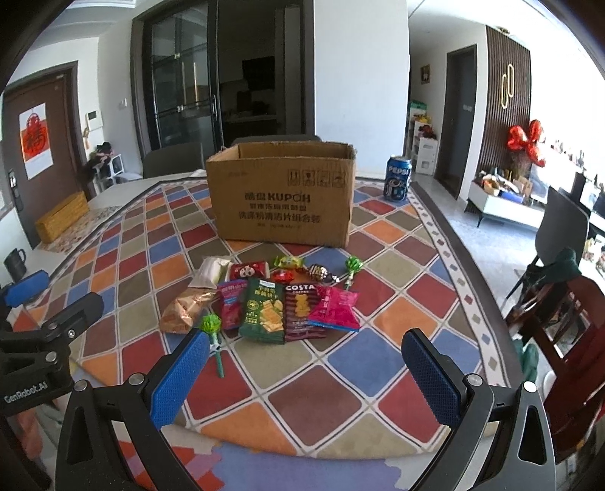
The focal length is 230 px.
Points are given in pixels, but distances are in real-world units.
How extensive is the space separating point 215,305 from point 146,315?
11.0 centimetres

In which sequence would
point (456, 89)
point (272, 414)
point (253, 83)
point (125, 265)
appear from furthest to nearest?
1. point (253, 83)
2. point (456, 89)
3. point (125, 265)
4. point (272, 414)

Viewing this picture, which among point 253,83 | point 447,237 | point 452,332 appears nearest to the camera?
point 452,332

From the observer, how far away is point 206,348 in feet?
0.335

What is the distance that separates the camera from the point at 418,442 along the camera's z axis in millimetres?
143

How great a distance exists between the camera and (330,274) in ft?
1.044

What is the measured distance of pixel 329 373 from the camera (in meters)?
0.214

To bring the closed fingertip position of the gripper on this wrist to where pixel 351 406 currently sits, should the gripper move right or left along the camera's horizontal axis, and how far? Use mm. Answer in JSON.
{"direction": "right", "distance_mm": 41}

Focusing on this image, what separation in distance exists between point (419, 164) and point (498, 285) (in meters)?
2.467

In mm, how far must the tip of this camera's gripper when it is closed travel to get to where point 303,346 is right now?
126

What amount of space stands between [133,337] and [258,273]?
7.96 inches

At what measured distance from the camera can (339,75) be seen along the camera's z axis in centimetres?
107.0

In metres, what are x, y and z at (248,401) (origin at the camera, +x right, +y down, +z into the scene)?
(-0.055, 0.134, 0.187)

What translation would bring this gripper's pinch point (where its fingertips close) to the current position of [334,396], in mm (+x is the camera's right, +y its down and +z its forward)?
(26, 92, 63)

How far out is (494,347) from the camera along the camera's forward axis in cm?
20.8

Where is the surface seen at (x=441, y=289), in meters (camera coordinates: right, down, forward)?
(0.199, 0.043, 0.299)

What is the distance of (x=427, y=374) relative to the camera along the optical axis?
0.253 feet

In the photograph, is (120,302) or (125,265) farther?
(125,265)

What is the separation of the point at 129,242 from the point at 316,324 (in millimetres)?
460

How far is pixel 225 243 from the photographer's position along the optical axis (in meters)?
0.398

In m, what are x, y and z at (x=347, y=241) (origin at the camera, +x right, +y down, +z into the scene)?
(0.067, -0.031, 0.371)

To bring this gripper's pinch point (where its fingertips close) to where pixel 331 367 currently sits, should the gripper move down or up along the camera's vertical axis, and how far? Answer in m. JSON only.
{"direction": "down", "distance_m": 0.073}

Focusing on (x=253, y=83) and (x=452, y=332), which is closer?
(x=452, y=332)

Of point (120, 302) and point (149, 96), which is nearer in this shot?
point (120, 302)

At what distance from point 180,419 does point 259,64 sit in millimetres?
3912

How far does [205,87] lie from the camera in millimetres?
1262

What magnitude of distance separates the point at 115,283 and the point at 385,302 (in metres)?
0.446
